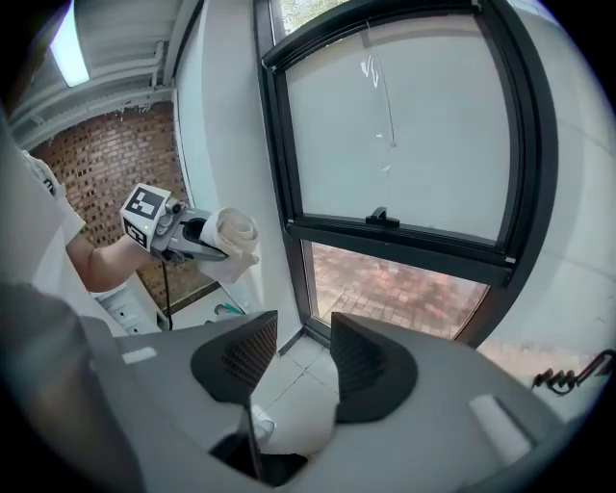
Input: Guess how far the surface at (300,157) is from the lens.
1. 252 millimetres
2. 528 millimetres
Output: 2
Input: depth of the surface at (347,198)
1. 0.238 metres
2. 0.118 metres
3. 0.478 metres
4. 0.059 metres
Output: 3
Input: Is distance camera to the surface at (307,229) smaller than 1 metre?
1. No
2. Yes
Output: 2
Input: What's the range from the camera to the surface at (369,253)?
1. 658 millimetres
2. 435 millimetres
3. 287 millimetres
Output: 2
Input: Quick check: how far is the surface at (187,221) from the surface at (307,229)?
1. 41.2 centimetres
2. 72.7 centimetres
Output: 1
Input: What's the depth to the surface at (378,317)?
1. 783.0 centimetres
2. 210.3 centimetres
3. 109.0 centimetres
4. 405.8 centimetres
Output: 3
